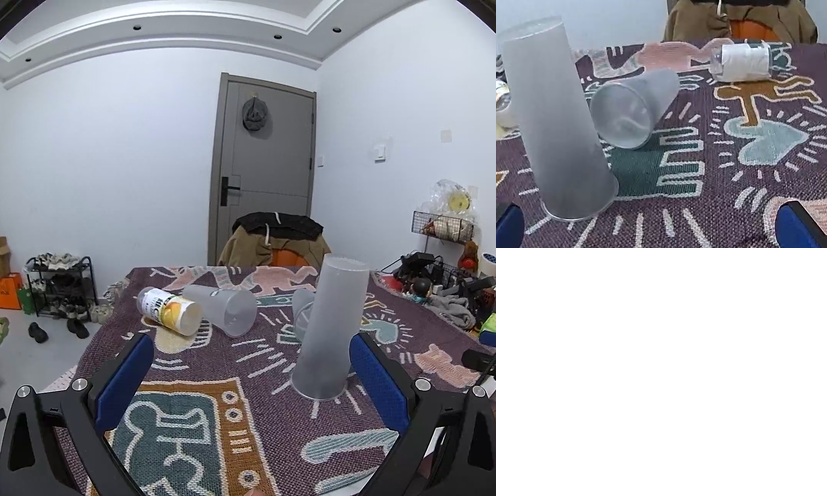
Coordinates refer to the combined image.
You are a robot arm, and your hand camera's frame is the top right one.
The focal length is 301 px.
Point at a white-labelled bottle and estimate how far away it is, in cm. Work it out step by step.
Position in the image: (742, 61)
Edge pixels: (739, 43), (741, 82)
Size in the image = √((741 − 739)² + (82 − 43)²) = 39 px
Actual size ≈ 6.5 cm
Distance from the camera = focal length × actual size / size in the image = 301 × 6.5 / 39 = 50.2 cm
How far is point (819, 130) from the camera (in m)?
0.35
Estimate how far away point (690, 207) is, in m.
0.27
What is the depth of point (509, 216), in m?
0.09
